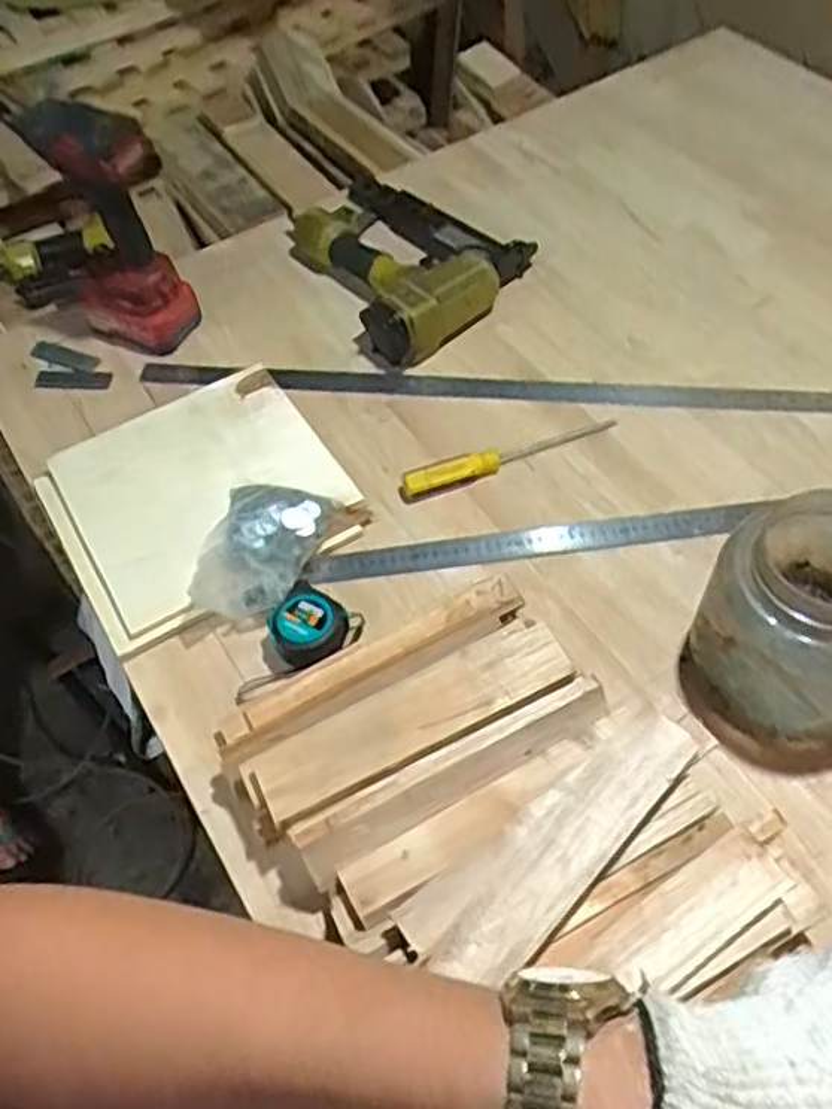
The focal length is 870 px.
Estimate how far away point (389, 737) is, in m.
0.635
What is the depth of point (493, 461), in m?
0.815
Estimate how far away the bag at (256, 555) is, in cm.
77.0
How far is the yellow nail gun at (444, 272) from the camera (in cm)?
96.5
